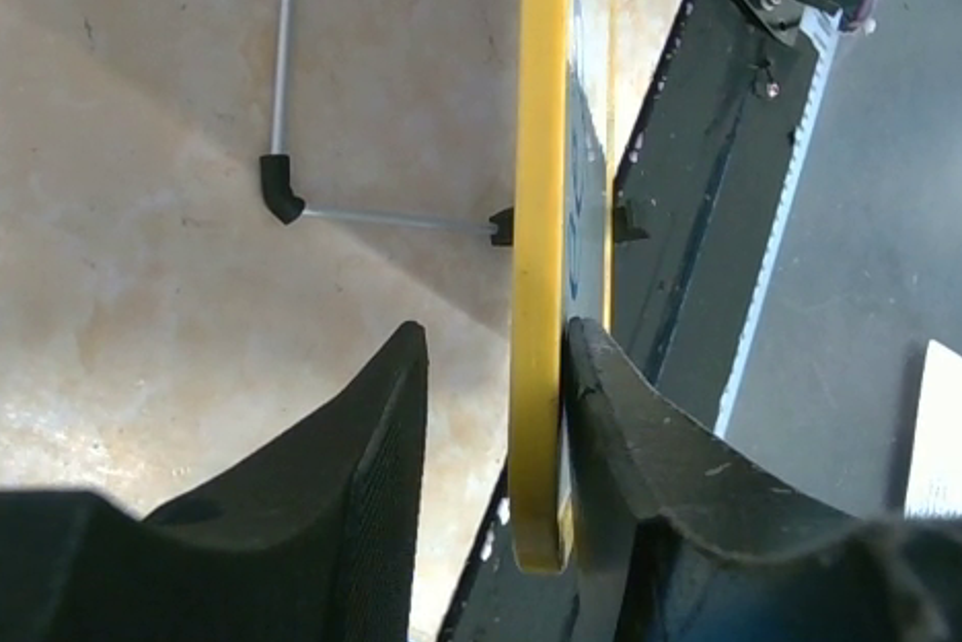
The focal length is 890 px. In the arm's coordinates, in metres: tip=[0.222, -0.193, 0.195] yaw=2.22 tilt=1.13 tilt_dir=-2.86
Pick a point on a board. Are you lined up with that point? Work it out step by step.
Board: at (564, 169)
Where the gripper would land if lowered vertically: (163, 345)
Error right in the picture ≈ -0.012 m (measured parallel to the ground, though from here the point appears right of the landing spot)
Error up in the picture ≈ 0.024 m
Picture right, in the arm's axes = (cos(yaw), sin(yaw)) = (cos(2.22), sin(2.22)) = (-0.605, 0.797)
Picture up, in the arm's axes = (-sin(yaw), cos(yaw)) = (-0.797, -0.605)
Move = error right * picture right + error up * picture up = -0.012 * (-0.605, 0.797) + 0.024 * (-0.797, -0.605) = (-0.012, -0.024) m
Goal = tip + move = (0.222, -0.193) + (-0.012, -0.024) = (0.210, -0.217) m
Length of the move = sqrt((-0.012)^2 + (-0.024)^2) = 0.027 m
Lined up (within 0.02 m)? 0.027 >= 0.02, so no
